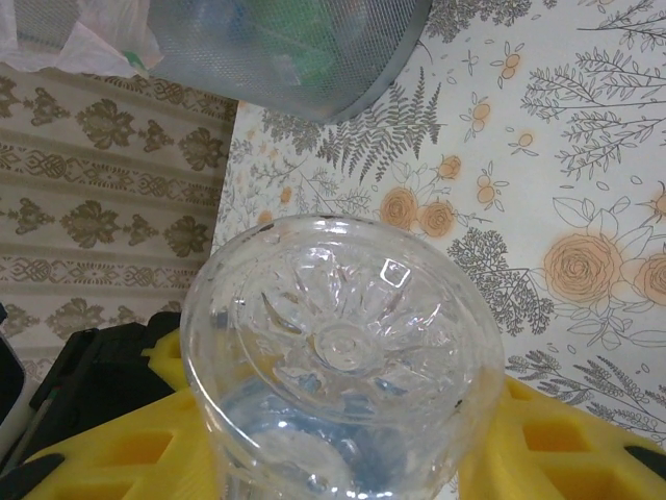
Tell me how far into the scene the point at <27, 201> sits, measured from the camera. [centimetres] About 52 cm
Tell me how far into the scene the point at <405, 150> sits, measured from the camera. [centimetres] About 34 cm
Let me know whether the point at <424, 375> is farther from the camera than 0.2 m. No
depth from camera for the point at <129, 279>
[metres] About 0.61 m
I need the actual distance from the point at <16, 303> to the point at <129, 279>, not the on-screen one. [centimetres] About 14 cm
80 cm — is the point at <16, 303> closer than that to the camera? Yes
